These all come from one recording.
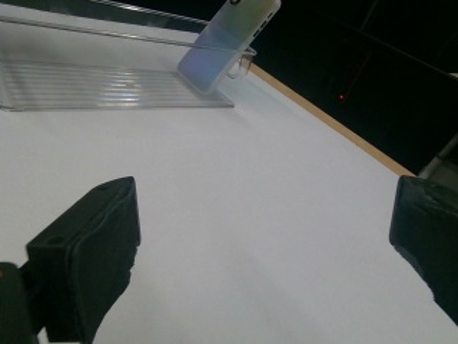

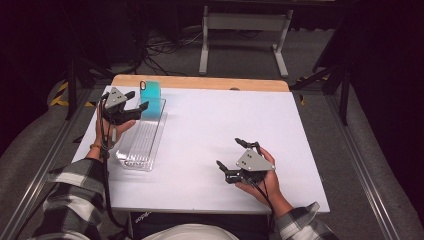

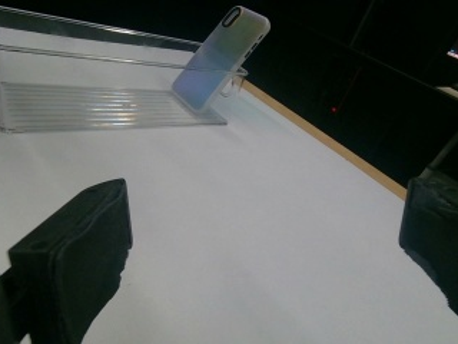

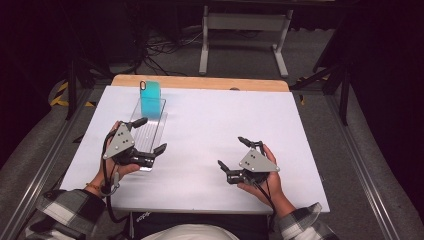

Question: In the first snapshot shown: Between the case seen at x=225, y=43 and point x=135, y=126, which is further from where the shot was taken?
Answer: The case seen at x=225, y=43.

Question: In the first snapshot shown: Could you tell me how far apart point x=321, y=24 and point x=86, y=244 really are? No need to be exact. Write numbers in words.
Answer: One hundred twenty-three centimetres.

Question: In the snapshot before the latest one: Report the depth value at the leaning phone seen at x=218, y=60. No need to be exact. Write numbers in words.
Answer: Forty centimetres.

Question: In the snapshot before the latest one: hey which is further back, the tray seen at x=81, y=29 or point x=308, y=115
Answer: Point x=308, y=115.

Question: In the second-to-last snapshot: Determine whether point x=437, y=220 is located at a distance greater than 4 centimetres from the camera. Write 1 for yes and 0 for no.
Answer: 1

